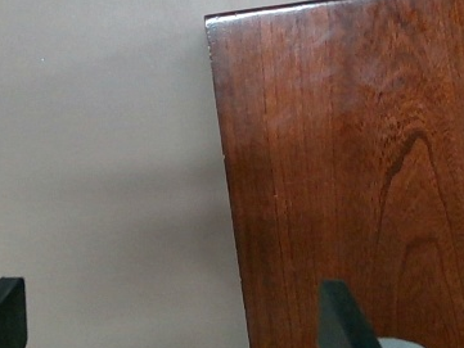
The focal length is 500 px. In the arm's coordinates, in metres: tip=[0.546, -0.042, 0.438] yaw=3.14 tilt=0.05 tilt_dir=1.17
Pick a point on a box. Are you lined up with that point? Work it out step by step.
Box: at (379, 174)
Going straight down, the gripper lands at: (203, 105)
Error right in the picture ≈ 0.146 m
Error up in the picture ≈ -0.029 m
Picture right, in the arm's axes = (cos(yaw), sin(yaw)) = (cos(3.14), sin(3.14)) = (-1.000, 0.002)
Picture up, in the arm's axes = (-sin(yaw), cos(yaw)) = (-0.002, -1.000)
Move = error right × picture right + error up × picture up = 0.146 × (-1.000, 0.002) + (-0.029) × (-0.002, -1.000) = (-0.146, 0.029) m
Target = tip + move = (0.546, -0.042) + (-0.146, 0.029) = (0.400, -0.013) m
Length of the move = √((-0.146)² + 0.029²) = 0.149 m
Lined up (within 0.02 m)? 0.149 ≥ 0.02, so no
